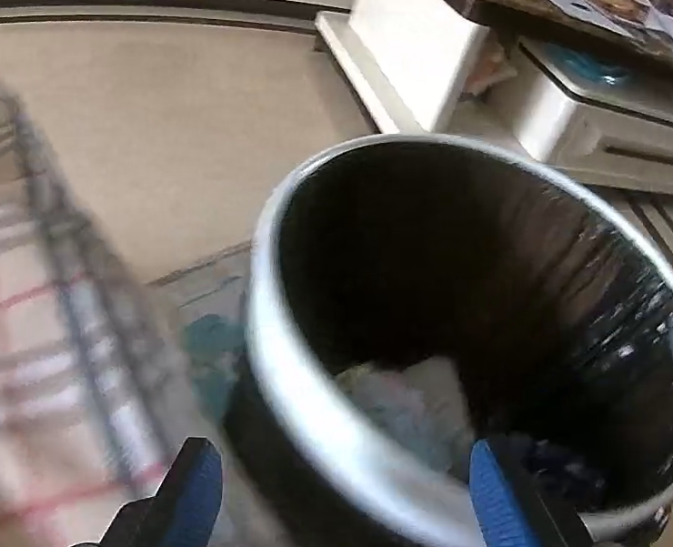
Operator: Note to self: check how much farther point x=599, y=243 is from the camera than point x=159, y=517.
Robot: 18.6 cm
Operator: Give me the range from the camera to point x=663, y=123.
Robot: 114.4 cm
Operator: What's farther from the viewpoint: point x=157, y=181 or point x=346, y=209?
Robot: point x=157, y=181
